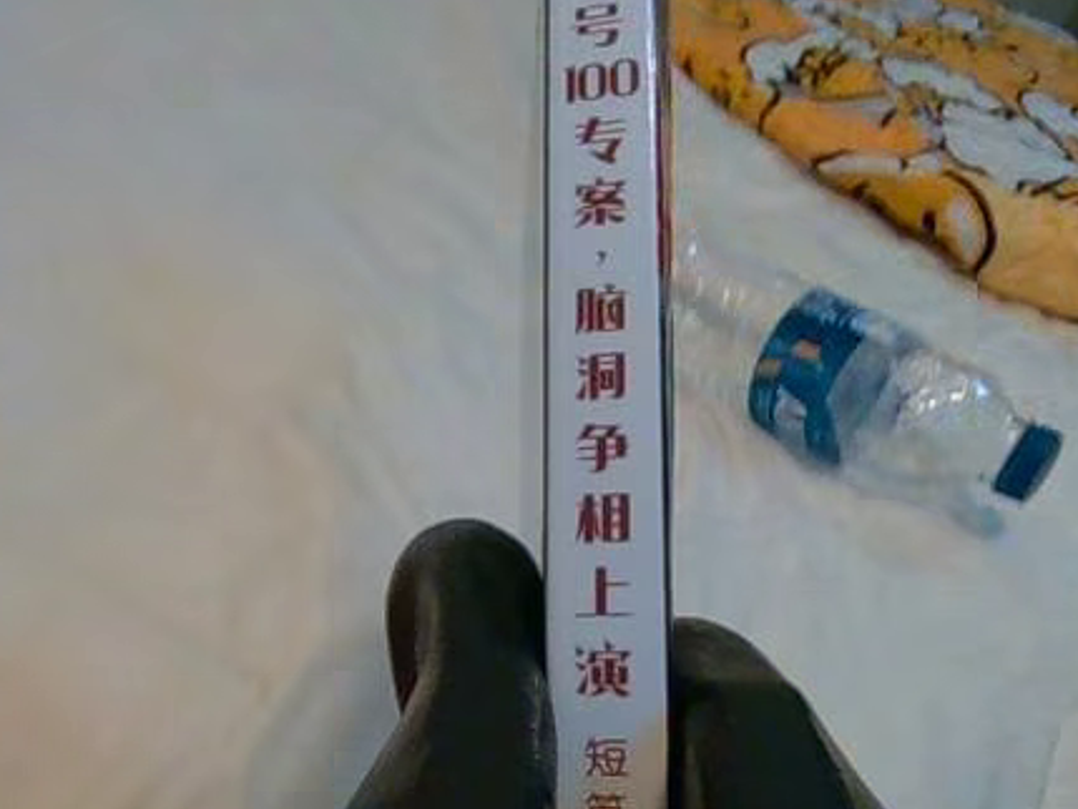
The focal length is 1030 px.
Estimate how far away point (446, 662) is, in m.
0.082
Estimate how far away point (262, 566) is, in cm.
31.4
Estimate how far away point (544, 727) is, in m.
0.076
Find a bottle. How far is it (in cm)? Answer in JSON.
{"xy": [838, 380], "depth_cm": 40.7}
